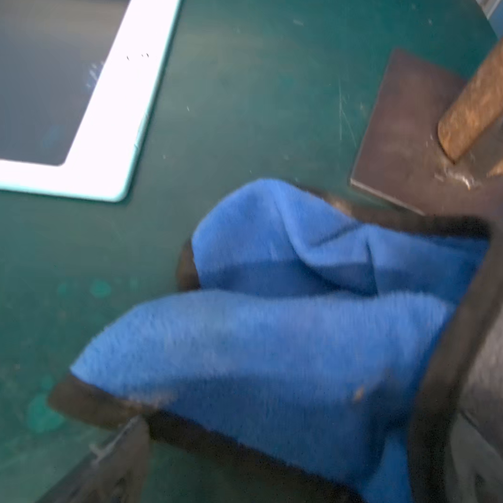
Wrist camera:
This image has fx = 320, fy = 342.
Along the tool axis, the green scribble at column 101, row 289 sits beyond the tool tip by 5.7 cm.
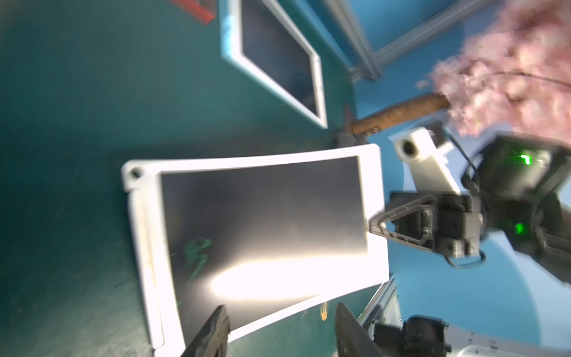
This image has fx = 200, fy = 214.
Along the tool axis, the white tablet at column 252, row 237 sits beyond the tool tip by 9.6 cm.
